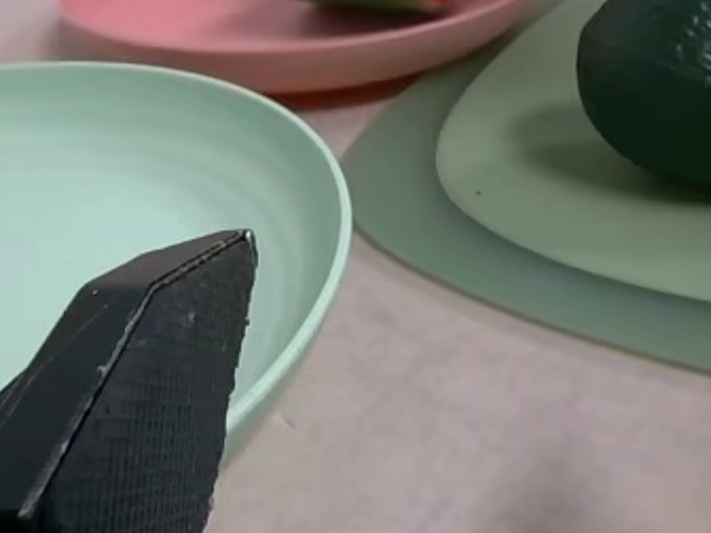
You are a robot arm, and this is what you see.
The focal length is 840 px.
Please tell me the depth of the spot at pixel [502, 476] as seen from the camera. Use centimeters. around 15.2 cm
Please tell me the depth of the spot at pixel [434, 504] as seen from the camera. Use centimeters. around 14.8 cm
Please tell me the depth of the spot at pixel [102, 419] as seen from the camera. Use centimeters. around 6.8 cm
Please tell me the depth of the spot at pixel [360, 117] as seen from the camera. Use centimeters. around 26.5 cm
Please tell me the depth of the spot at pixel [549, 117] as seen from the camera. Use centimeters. around 25.6 cm
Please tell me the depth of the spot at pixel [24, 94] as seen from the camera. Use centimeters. around 26.1 cm
